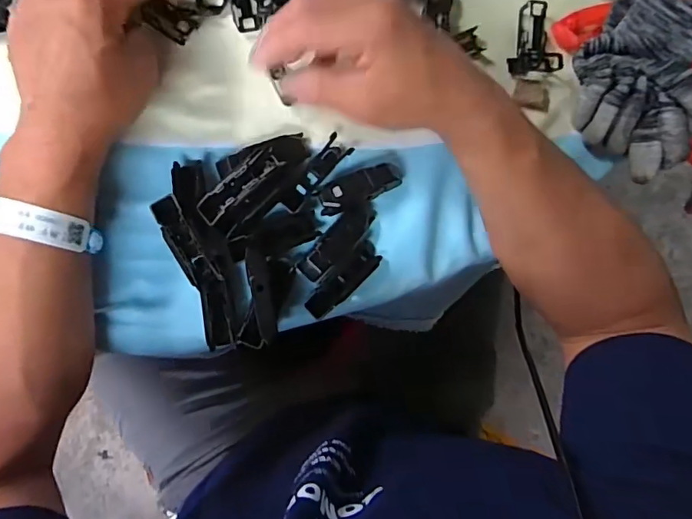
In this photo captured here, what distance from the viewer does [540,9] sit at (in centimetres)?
39.5

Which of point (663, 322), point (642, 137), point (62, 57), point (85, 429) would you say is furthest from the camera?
point (85, 429)

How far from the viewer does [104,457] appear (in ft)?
3.67

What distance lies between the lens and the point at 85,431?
1.12 meters

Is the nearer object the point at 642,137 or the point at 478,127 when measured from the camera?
the point at 478,127

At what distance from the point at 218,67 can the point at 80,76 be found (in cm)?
10.4

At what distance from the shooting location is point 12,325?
28.7 cm

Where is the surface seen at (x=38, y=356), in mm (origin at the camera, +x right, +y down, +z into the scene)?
(-188, 59, 295)

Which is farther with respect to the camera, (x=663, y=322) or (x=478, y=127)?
(x=663, y=322)

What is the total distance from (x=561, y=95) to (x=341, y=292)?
0.790ft

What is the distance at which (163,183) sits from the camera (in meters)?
0.36

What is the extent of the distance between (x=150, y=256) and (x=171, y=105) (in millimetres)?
112

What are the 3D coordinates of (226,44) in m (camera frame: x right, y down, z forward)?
(-0.088, -0.158, 0.362)

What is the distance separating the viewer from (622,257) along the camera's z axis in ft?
1.13

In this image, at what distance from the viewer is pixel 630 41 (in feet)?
1.29

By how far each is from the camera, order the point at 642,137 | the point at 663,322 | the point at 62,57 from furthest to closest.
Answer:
the point at 642,137 > the point at 663,322 > the point at 62,57

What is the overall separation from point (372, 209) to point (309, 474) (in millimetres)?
201

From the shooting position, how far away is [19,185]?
290mm

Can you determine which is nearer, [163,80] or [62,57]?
[62,57]

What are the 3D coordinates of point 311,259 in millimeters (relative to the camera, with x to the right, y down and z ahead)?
(-26, 0, 361)

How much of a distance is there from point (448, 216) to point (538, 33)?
162 millimetres

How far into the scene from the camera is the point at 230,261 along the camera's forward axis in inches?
14.12

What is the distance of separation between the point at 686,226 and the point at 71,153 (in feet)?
4.94
